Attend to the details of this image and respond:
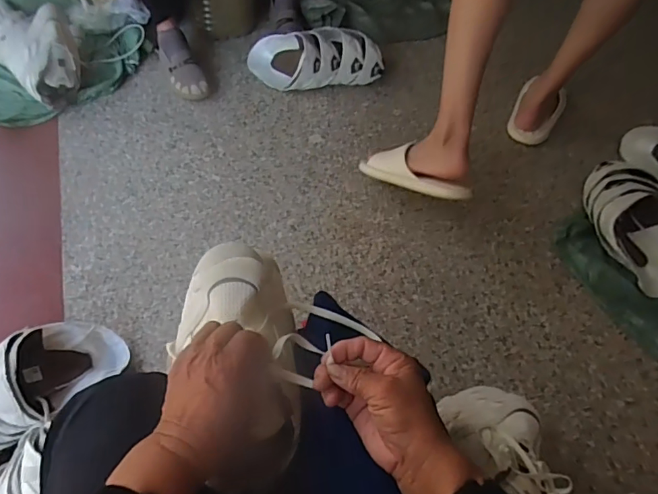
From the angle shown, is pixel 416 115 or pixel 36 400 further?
pixel 416 115

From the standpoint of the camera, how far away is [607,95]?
1373 mm

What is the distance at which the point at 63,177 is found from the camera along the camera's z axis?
1.089 meters

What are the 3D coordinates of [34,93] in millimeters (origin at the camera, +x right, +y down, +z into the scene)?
(-759, -396, 1179)

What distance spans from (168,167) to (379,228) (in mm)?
533

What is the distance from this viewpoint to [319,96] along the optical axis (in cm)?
135.3

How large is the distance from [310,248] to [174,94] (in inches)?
24.49

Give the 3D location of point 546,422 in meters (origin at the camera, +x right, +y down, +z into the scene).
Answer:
(0.391, 0.318, 0.900)

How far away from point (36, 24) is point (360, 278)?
102.6 cm

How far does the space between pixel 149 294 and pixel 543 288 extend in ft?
2.713

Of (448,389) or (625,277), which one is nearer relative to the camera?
(448,389)

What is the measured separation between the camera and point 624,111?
1.411 meters

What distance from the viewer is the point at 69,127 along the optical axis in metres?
1.184

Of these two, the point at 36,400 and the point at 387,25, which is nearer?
the point at 36,400

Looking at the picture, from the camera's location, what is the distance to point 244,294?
0.467 meters

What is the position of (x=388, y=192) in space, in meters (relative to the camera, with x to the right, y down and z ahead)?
(0.143, -0.131, 1.174)

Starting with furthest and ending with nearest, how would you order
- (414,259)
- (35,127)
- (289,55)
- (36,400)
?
1. (289,55)
2. (35,127)
3. (414,259)
4. (36,400)

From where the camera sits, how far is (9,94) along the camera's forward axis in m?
1.211

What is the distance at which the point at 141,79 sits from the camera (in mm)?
1322

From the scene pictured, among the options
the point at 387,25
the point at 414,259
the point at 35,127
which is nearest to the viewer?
the point at 414,259

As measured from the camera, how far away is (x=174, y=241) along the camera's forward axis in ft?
3.374

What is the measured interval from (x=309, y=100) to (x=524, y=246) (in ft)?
2.236

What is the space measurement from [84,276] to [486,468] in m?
0.810
